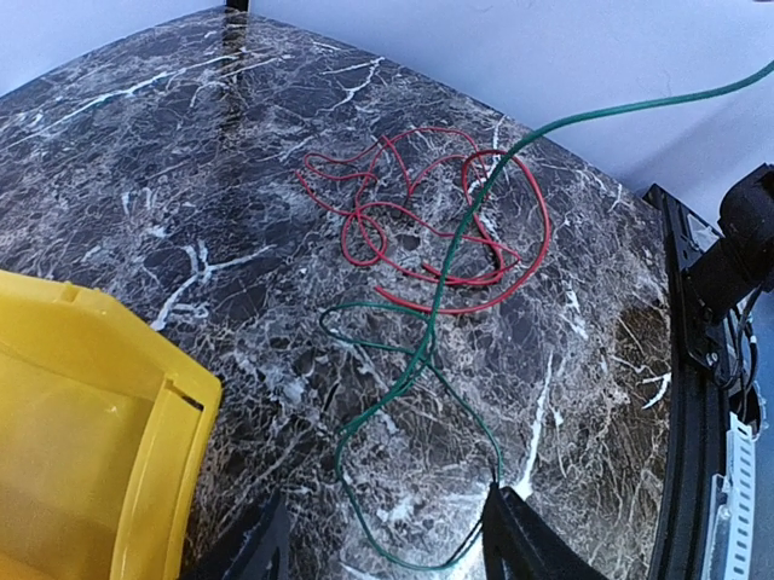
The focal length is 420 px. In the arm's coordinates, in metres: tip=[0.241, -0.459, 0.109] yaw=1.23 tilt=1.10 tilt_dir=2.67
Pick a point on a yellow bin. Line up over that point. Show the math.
Yellow bin: at (109, 411)
Going straight down, the gripper lands at: (333, 537)
Offset right in the picture ~ -0.115 m
Offset up in the picture ~ 0.044 m
Picture right, in the arm's axes = (cos(yaw), sin(yaw)) = (cos(1.23), sin(1.23)) = (0.334, 0.942)
Picture up, in the arm's axes = (-sin(yaw), cos(yaw)) = (-0.942, 0.334)
Move = offset right * picture right + offset up * picture up = -0.115 * (0.334, 0.942) + 0.044 * (-0.942, 0.334) = (-0.080, -0.094) m
Goal = tip + move = (0.241, -0.459) + (-0.080, -0.094) = (0.161, -0.553) m
Length of the move = sqrt((-0.080)**2 + (-0.094)**2) = 0.123 m
Already lined up (within 0.02 m)? 0.123 >= 0.02, so no
